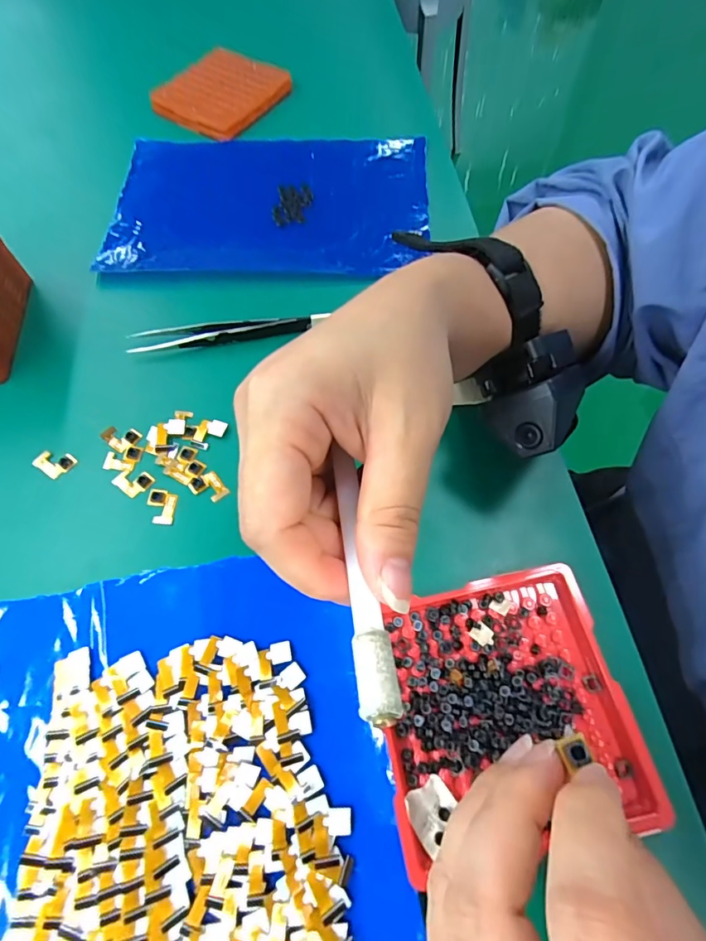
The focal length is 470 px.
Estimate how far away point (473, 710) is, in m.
0.191
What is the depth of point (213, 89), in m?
0.379
